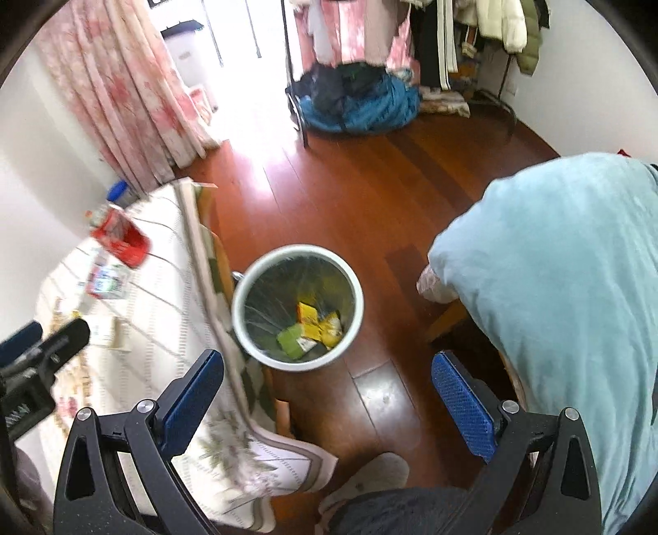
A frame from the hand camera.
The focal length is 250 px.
[request] Please tell me the depth of the surface at (423, 383) as seen from the camera. (Unit: centimetres) Return JSON.
[reply] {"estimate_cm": 59.8}
[request] Compare the white bin at (246, 288) with the surface at (201, 132): which one is closer to the camera? Return JSON.
[reply] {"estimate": "white bin at (246, 288)"}
